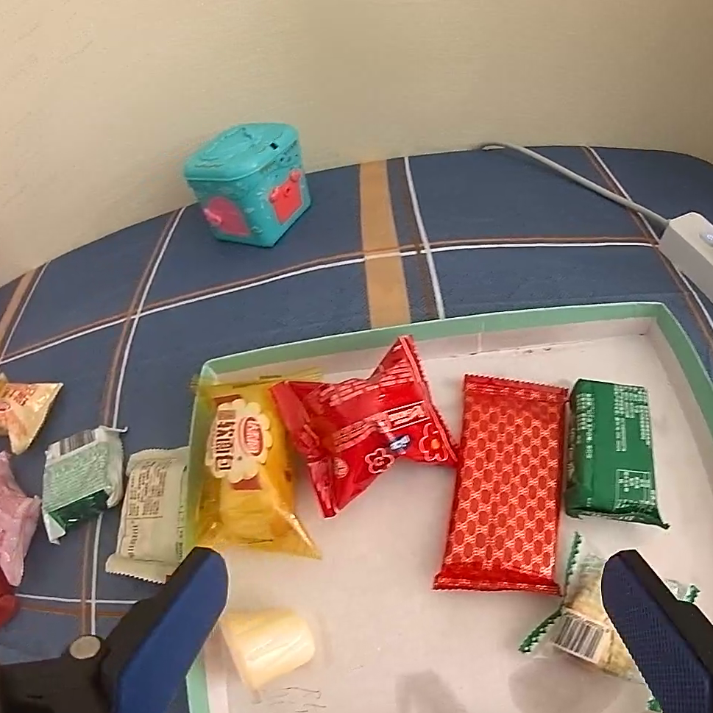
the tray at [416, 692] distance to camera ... 18.5cm
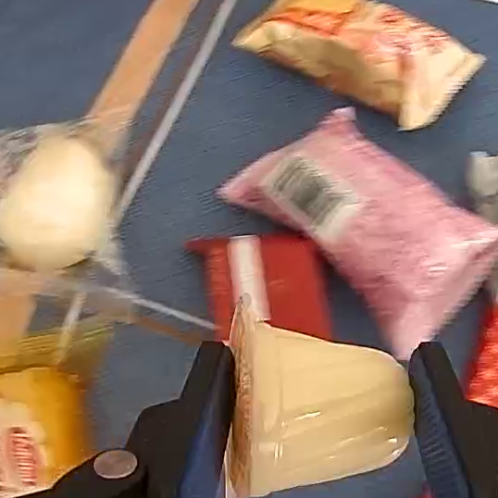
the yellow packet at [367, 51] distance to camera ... 24.3cm
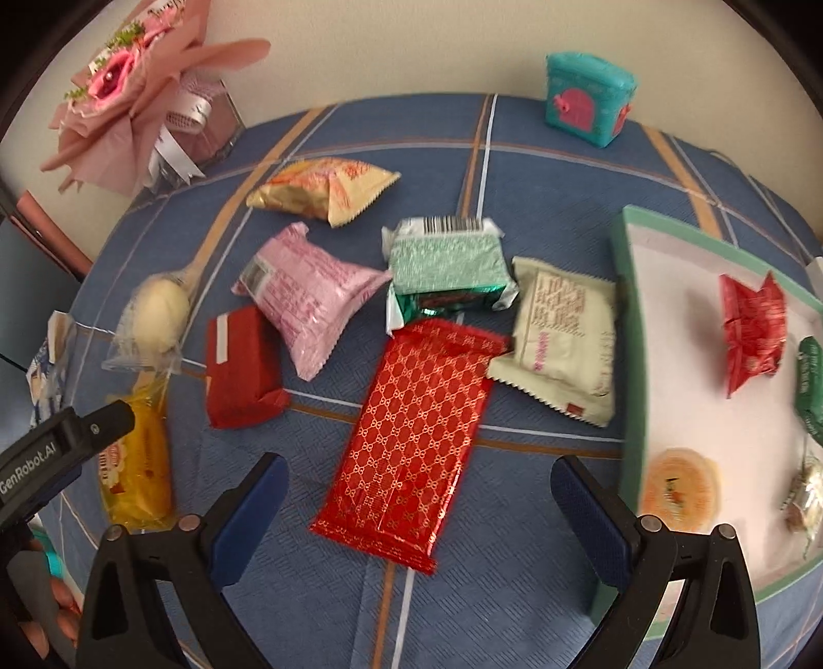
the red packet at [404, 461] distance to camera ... 13.4cm
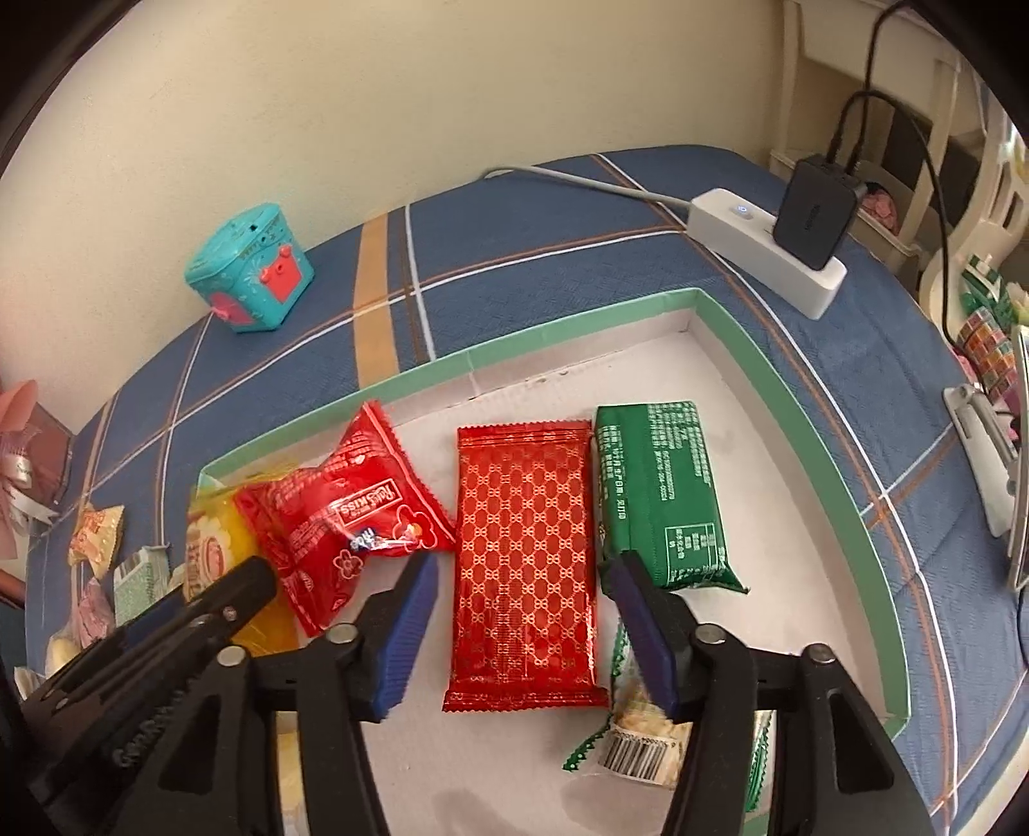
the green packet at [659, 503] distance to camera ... 13.1cm
